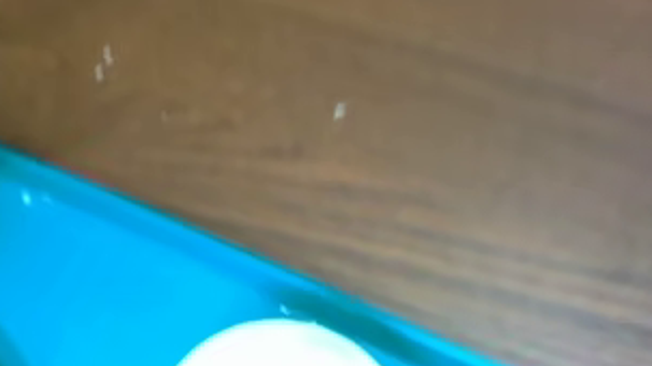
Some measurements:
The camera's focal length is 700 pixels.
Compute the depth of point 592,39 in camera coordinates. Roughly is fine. 44 cm
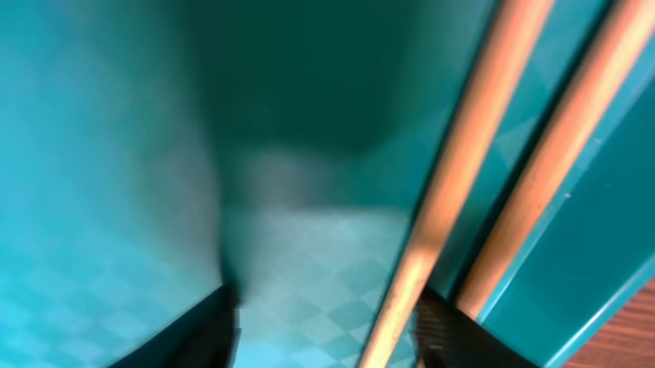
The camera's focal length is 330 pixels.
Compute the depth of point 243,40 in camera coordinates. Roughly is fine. 6 cm
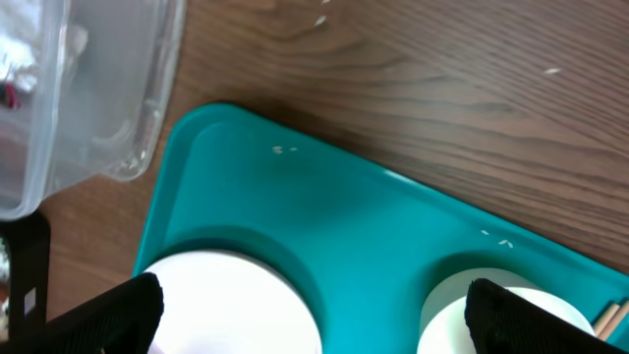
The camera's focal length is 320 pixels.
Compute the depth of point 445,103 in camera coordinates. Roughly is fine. 23 cm
